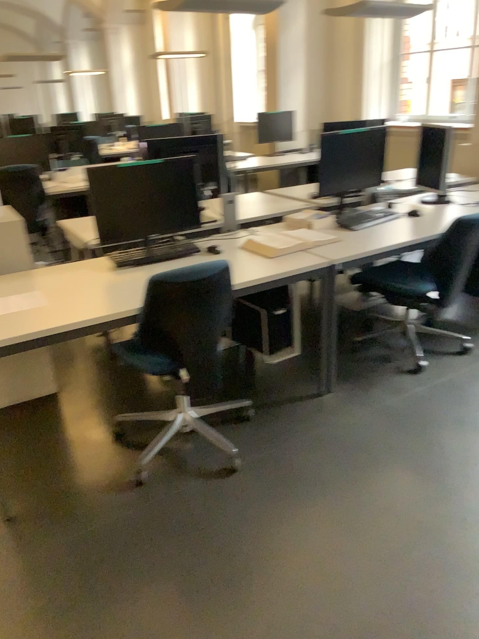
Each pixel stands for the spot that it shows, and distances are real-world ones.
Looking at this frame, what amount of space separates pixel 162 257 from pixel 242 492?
1225 millimetres

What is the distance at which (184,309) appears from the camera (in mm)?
2019

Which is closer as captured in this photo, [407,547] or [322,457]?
[407,547]

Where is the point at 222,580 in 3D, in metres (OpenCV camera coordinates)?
(-0.06, 0.85, 1.75)

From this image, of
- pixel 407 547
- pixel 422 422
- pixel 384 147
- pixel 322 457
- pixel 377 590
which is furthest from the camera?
pixel 384 147

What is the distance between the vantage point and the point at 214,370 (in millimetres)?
2230

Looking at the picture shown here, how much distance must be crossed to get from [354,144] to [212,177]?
0.96 metres

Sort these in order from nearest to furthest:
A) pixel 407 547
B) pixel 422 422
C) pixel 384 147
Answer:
pixel 407 547
pixel 422 422
pixel 384 147

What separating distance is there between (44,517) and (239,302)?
1.38 metres

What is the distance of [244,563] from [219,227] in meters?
1.94

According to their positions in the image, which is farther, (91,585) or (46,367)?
(46,367)

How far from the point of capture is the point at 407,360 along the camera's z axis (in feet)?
9.85

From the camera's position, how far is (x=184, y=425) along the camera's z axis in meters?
2.41

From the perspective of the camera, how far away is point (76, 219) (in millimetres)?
2775

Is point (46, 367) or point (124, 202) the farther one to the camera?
point (46, 367)

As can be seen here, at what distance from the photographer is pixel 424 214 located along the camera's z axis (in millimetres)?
3184

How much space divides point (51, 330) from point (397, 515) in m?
1.42

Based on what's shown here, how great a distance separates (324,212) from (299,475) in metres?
1.94

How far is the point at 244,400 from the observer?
254 centimetres

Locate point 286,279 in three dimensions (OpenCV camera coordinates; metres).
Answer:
(0.21, -0.17, 2.34)

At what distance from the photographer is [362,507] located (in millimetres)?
2020

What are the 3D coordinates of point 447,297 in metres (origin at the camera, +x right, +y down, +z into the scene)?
(1.28, -0.14, 3.30)

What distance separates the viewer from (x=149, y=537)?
6.31 feet
